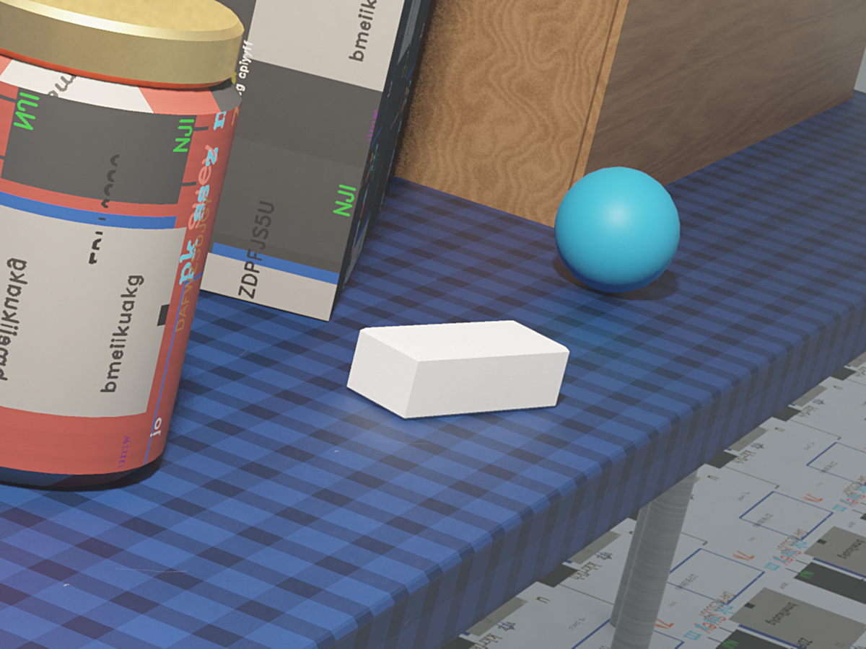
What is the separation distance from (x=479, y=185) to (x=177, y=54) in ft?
1.466

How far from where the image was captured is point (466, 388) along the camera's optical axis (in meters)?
0.880

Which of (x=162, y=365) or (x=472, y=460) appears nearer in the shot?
(x=162, y=365)

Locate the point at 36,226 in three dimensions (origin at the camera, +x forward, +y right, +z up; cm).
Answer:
(71.6, -9.7, 2.4)

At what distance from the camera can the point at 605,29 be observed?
3.695 feet

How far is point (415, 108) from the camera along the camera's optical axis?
1.160 m

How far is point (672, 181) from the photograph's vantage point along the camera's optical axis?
4.212ft

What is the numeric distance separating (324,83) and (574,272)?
0.561 ft

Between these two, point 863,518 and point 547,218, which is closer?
point 547,218

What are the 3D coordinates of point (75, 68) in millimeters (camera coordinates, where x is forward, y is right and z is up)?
(708, -87, 62)

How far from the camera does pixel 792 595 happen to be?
2776mm

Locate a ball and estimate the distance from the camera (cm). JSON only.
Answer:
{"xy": [617, 229], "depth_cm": 104.3}

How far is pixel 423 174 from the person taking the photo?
45.82 inches

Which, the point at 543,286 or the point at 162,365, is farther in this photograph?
the point at 543,286

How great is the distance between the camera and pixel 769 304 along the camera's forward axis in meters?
1.110

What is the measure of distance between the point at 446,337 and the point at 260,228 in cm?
8.7

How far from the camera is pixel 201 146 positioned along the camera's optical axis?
0.730 meters

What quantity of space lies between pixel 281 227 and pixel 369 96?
52 mm
